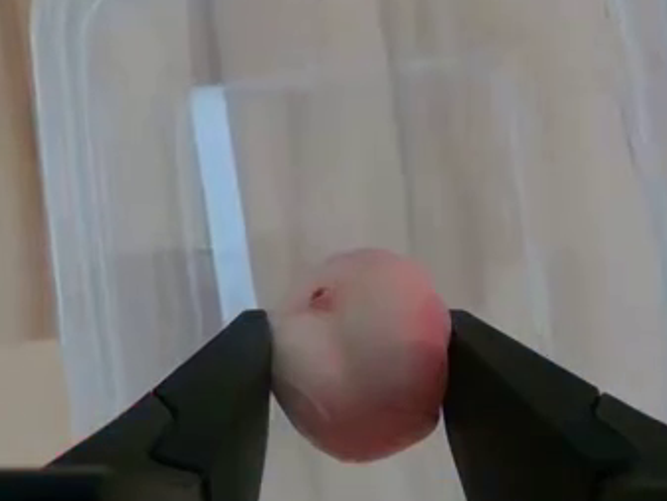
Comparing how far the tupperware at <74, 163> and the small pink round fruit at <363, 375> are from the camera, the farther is the tupperware.
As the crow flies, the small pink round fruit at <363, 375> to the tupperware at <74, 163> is 16 centimeters.
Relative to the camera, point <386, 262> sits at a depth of 11 centimeters.
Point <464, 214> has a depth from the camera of 24 centimeters.
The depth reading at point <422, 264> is 23 centimeters.
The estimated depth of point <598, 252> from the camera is 24 centimeters.
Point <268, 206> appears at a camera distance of 23 centimeters.
